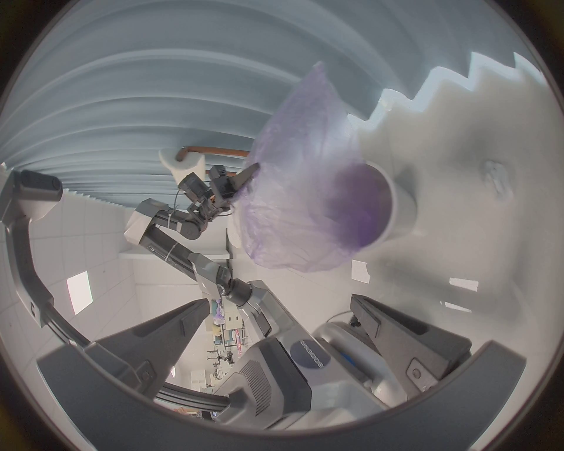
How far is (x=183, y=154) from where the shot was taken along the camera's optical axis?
1.550 ft

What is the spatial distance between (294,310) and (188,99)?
52.11 inches

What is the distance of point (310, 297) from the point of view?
2.758 ft

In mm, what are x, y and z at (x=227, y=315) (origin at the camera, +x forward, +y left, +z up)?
(2548, 1007, -1705)

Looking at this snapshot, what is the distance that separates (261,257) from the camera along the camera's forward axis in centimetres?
29.1

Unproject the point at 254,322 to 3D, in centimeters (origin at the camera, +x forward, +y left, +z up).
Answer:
(40.8, 7.9, -29.2)

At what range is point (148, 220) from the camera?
32.6 centimetres

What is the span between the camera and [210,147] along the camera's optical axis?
0.545 meters

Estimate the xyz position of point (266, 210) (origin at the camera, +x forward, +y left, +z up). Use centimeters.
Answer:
(27.6, 2.5, 2.9)

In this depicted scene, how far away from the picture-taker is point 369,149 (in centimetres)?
49.7

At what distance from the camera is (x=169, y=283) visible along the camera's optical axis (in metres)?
3.906

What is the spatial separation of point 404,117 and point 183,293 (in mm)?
5659

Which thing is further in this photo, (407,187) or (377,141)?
(377,141)

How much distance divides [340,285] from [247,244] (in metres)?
0.539

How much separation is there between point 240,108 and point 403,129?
0.618m

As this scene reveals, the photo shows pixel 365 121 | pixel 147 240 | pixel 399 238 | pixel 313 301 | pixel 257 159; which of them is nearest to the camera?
pixel 257 159

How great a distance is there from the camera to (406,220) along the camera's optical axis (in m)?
0.316

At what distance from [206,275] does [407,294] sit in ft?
2.065

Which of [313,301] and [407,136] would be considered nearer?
[407,136]

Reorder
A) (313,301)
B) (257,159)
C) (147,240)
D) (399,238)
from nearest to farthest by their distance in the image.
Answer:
(257,159) < (147,240) < (399,238) < (313,301)

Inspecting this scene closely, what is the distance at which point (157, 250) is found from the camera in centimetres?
35.2

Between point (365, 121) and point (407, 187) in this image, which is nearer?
point (407, 187)

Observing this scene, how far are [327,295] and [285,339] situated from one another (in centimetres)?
52.1
